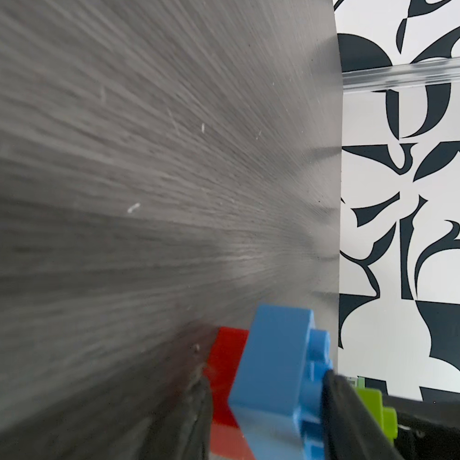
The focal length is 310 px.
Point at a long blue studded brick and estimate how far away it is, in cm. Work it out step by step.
Position in the image: (275, 397)
Edges: (229, 396), (320, 401)
Span in pixels = sqrt((320 - 229)**2 + (401 - 396)**2) = 91 px
Physical span ~ 2.4 cm
Distance = focal length * physical span / span in pixels = 310 * 2.4 / 91 = 8.2 cm
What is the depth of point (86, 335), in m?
0.063
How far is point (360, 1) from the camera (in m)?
0.547
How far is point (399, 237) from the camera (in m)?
0.688
